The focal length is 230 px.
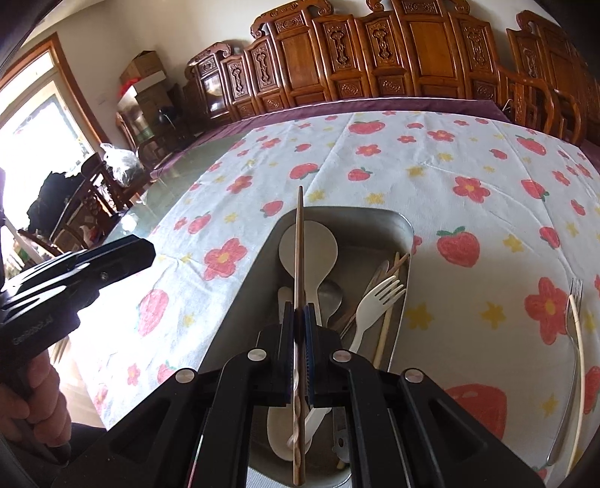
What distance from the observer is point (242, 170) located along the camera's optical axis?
454mm

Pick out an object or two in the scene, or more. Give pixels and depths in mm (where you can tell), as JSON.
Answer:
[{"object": "metal tray", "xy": [406, 229], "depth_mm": 167}, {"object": "pale chopstick", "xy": [581, 354]}, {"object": "brown chopstick", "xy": [300, 240]}, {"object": "white plastic fork", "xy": [371, 303], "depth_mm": 173}, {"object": "metal fork", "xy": [572, 337]}]

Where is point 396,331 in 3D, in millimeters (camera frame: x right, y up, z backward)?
(78, -62, -165)

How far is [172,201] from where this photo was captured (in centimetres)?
49.3

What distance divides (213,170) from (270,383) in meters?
0.55

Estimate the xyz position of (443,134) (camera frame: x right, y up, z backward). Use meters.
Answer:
(0.271, 0.222, -0.328)

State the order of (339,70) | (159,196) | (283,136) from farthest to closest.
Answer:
1. (339,70)
2. (159,196)
3. (283,136)

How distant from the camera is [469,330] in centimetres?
14.2

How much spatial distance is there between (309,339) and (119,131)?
2.20 m

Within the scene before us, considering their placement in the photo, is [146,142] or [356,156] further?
[146,142]

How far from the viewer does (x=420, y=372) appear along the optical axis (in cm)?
6.5

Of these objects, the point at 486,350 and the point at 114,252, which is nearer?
the point at 114,252

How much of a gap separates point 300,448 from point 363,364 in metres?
0.06

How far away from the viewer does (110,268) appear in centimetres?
9.5

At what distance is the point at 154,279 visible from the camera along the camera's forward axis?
1.038 ft

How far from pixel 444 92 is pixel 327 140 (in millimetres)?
864

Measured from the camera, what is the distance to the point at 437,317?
0.527 feet

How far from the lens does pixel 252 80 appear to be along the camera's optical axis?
43.93 inches
